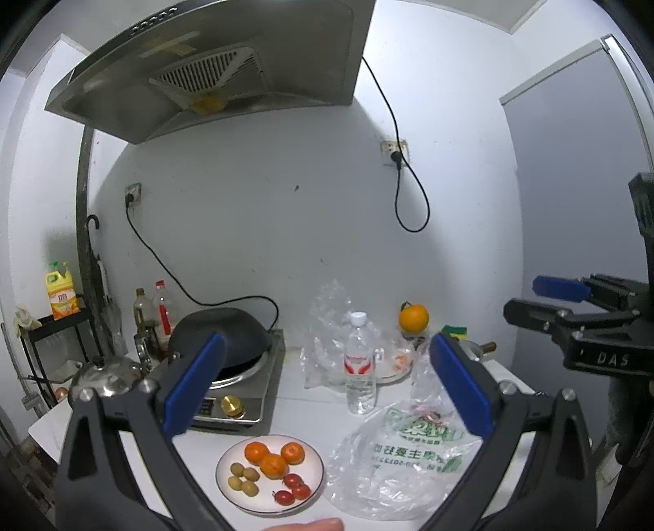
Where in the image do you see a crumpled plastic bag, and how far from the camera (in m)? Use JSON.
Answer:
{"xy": [402, 462], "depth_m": 0.312}

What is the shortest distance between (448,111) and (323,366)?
96.5cm

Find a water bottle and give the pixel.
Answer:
[359, 368]

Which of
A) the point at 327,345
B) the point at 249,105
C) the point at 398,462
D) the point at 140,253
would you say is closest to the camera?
the point at 398,462

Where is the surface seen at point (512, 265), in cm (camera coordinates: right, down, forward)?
(75.8, 0.6, 80.2)

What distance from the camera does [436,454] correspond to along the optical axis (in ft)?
1.022

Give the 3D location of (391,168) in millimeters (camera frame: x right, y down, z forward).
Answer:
(221, -316, 765)

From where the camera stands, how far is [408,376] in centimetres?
58.7

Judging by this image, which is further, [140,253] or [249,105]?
[140,253]

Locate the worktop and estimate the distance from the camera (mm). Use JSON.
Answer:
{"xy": [303, 409], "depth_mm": 501}

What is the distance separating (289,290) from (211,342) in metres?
0.712

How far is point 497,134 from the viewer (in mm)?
743

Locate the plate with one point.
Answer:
(229, 486)

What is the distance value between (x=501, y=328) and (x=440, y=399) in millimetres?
684

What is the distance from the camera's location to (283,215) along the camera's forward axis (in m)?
0.781

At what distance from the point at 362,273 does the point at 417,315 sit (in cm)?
22.5

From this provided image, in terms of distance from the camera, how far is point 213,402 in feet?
1.356

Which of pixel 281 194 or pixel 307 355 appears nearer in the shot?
pixel 307 355

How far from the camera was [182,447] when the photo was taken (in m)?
0.339

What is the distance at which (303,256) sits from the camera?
2.611 ft

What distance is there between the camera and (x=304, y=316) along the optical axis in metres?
0.819

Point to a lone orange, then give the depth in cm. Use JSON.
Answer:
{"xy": [413, 317], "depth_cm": 70.5}
